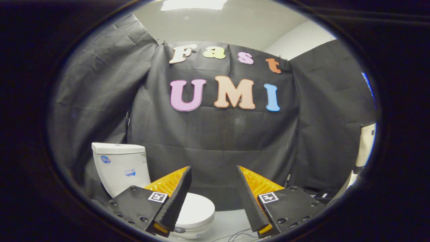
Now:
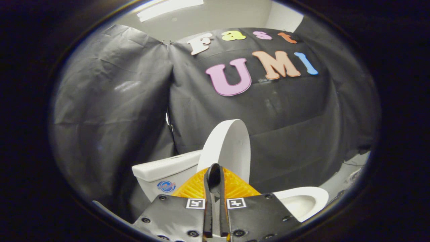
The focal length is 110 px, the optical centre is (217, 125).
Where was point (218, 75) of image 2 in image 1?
[178, 89]
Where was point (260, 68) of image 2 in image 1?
[215, 93]
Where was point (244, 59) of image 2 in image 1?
[204, 81]
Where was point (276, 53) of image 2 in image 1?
[242, 81]
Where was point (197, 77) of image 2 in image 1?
[162, 85]
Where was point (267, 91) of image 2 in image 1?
[212, 115]
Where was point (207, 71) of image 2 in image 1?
[171, 83]
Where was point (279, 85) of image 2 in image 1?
[225, 114]
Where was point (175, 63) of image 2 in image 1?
[153, 66]
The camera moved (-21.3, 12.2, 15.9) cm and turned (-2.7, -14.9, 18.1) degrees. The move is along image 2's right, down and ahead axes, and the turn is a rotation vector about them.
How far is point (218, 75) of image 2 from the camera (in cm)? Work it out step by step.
Match in image 1: (178, 89)
Lens distortion: too large to triangulate
Estimated depth ≈ 73.8 cm
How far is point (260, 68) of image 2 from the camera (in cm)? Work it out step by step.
Match in image 1: (215, 93)
Lens distortion: too large to triangulate
Estimated depth ≈ 65.9 cm
